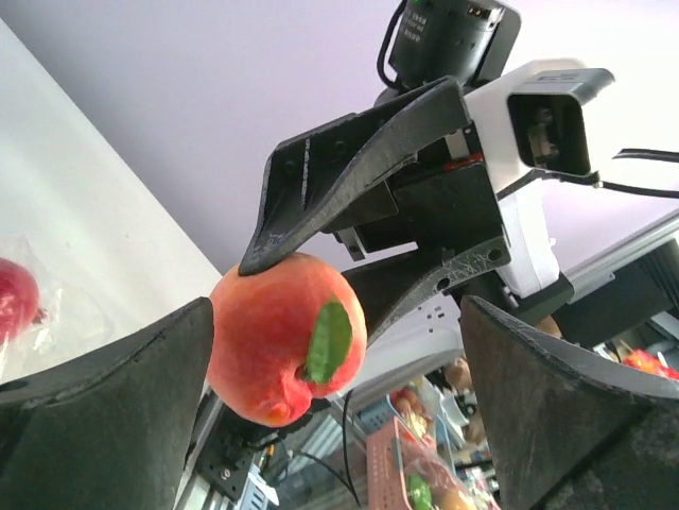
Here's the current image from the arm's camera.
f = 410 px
If a robot misplaced the bagged red apple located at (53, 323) onto the peach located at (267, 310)'s location, which direction in the image fixes it, left or right? left
If the picture were gradually cropped from its right side, which of the peach or the bagged red apple would survive longer? the bagged red apple
With one ping from a sonar on the camera, would it pick up the echo off the bagged red apple before the one off the peach? no
Suppose a depth-based mist overlay is applied to the picture. Which of the bagged red apple or the peach would be hidden less by the mist? the peach
